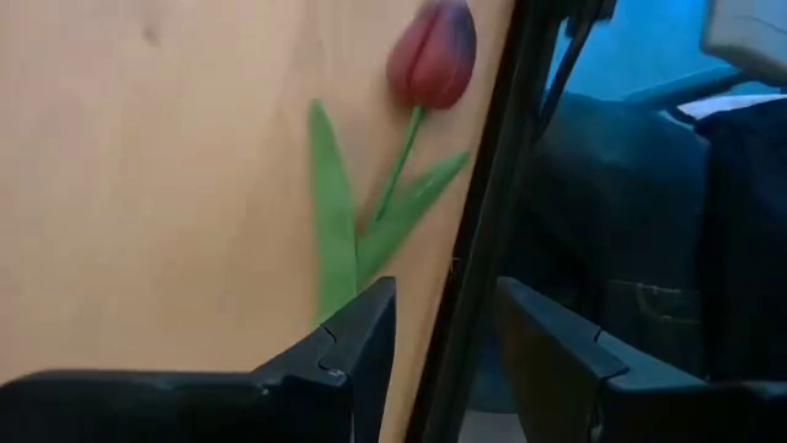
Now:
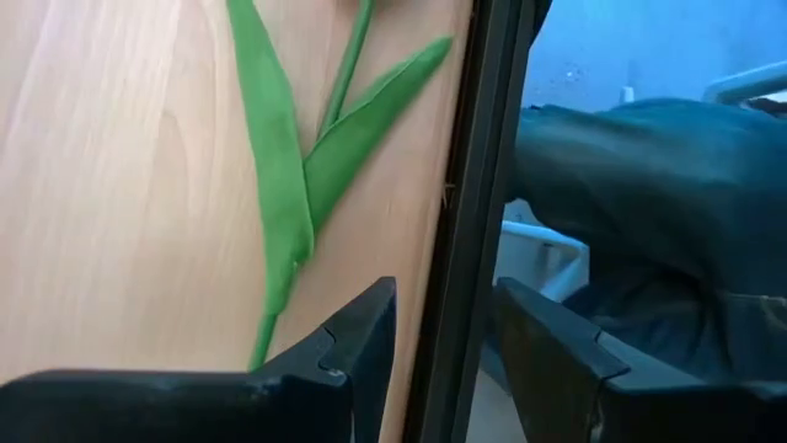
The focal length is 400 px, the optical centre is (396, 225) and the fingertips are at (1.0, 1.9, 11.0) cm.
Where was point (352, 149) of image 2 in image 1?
[391, 235]
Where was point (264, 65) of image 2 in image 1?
[332, 173]
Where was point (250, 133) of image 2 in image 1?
[318, 225]
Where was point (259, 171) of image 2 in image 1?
[323, 253]
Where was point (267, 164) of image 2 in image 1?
[327, 244]
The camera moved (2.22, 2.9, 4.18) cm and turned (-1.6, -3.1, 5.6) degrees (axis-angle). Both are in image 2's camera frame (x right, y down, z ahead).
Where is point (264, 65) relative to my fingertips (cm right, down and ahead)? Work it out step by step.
Same point in image 1: (332, 173)
Lens distortion: small
With the camera's turn undone = (332, 173) rotated by (1.6, 3.1, -5.6) degrees = (349, 167)
Disparity in y = 167 - 65 = 102 px
Pixels from centre = 167 - 225 = -58 px
Depth = (focal length * move down - pixels from centre * move ahead) / disparity = (400 * 2.9 - (-58) * 4.18) / 102 = (1160 - (-242.44)) / 102 = 1402.44 / 102 = 13.7 cm
Right of the camera = (x - centre x) * depth / focal length = (264 - 396) * 13.7 / 400 = -4.5 cm
Down from the camera = (y - centre y) * depth / focal length = (65 - 225) * 13.7 / 400 = -5.5 cm
Offset = (right, down, depth) - fingertips = (-4.5, -5.5, 13.7) - (1.0, 1.9, 11.0) = (-5.5, -7.4, 2.7) cm
Would the fingertips close on that exact spot? no
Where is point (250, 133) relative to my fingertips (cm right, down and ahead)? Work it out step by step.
Same point in image 1: (318, 225)
Lens distortion: small
With the camera's turn undone = (318, 225) rotated by (1.6, 3.1, -5.6) degrees = (340, 220)
Disparity in x = 340 - 250 = 90 px
Pixels from centre = 340 - 396 = -56 px
Depth = (focal length * move right - pixels from centre * move ahead) / disparity = (400 * 2.22 - (-56) * 4.18) / 90 = (888 - (-234.08)) / 90 = 1122.08 / 90 = 12.5 cm
Right of the camera = (x - centre x) * depth / focal length = (250 - 396) * 12.5 / 400 = -4.6 cm
Down from the camera = (y - centre y) * depth / focal length = (133 - 225) * 12.5 / 400 = -2.9 cm
Offset = (right, down, depth) - fingertips = (-4.6, -2.9, 12.5) - (1.0, 1.9, 11.0) = (-5.6, -4.8, 1.5) cm
Would the fingertips close on that exact spot? no
